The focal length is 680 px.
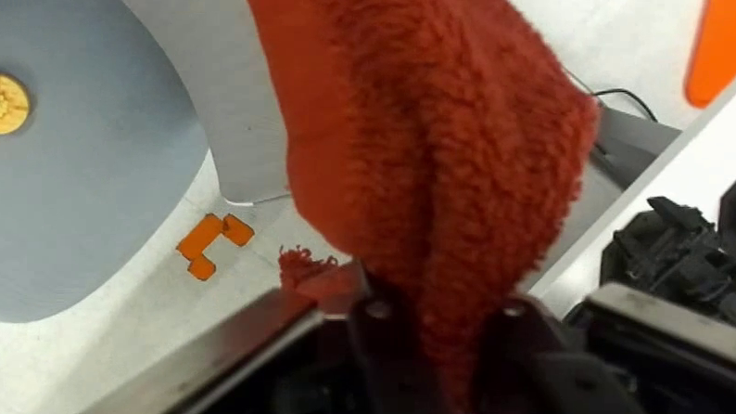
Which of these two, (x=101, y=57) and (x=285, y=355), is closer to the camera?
(x=285, y=355)

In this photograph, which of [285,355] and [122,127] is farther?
[122,127]

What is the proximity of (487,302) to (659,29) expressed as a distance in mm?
1489

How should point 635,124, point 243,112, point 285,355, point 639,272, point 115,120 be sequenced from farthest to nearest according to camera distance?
point 635,124
point 115,120
point 639,272
point 243,112
point 285,355

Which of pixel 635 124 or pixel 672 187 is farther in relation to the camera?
pixel 635 124

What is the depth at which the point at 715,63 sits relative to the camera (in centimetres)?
150.1

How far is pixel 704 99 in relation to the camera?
4.992ft

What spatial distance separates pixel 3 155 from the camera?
790 mm

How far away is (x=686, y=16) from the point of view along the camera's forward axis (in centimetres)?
146.9

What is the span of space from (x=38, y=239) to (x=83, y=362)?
642 millimetres

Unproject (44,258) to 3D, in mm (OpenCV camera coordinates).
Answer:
(-421, 67, 845)

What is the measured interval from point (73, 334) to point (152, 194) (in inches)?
26.16

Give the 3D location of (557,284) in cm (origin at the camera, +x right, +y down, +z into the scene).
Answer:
(22.6, 9.3, 84.9)

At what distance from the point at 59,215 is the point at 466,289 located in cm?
80.4

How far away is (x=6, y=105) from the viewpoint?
76.0cm

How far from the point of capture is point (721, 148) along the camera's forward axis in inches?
33.48

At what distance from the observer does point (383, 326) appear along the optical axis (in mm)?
120

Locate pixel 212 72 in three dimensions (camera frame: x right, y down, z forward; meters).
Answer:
(-0.131, -0.113, 0.564)

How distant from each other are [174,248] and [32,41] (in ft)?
2.15

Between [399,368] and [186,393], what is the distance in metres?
0.03

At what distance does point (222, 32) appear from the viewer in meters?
0.49

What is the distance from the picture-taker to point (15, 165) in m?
0.80

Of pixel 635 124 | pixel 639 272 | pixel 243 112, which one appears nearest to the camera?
pixel 243 112
